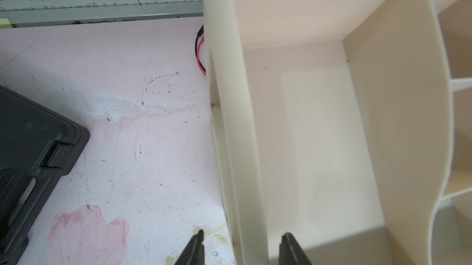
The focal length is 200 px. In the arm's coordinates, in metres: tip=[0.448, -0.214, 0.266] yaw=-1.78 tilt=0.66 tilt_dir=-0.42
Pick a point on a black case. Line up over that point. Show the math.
Black case: at (20, 143)
Spot straight below the gripper: (242, 246)
Offset right in the image ~ -0.244 m
Offset up in the image ~ 0.067 m
Image right, in the arm's axes = (cos(yaw), sin(yaw)) = (cos(-1.78), sin(-1.78)) = (-0.208, -0.978)
Image up, in the arm's axes = (-sin(yaw), cos(yaw)) = (0.978, -0.208)
Move = offset right * image right + offset up * image up = -0.244 * (-0.208, -0.978) + 0.067 * (0.978, -0.208) = (0.116, 0.225) m
Goal = tip + move = (0.448, -0.214) + (0.116, 0.225) = (0.564, 0.011) m
Distance to move = sqrt(0.116**2 + 0.225**2) = 0.253 m
Lined up already (within 0.02 m)? 0.253 >= 0.02, so no
